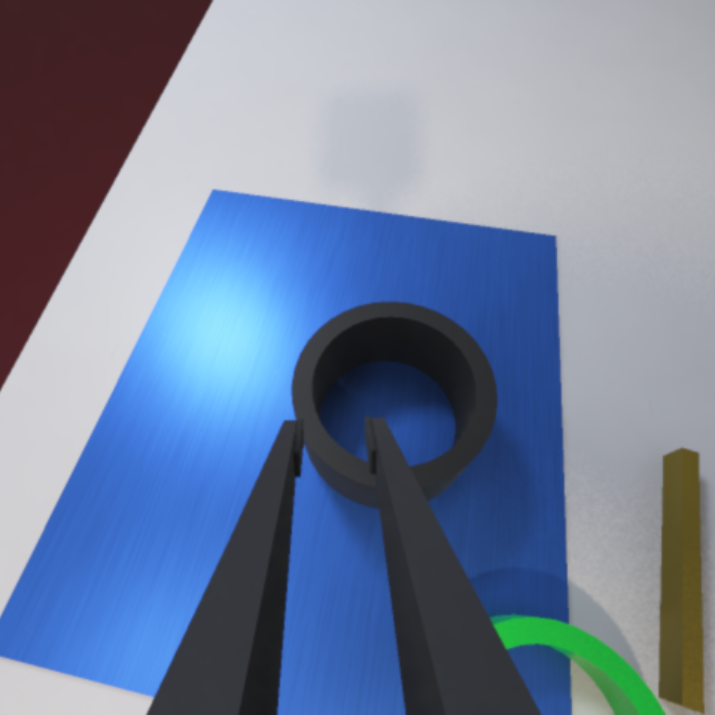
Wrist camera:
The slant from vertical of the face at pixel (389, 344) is 0 degrees.
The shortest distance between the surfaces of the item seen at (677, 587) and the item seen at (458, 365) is 9.9 cm.
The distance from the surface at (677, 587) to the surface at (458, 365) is 13.7 cm.
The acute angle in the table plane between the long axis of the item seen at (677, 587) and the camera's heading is 18 degrees.
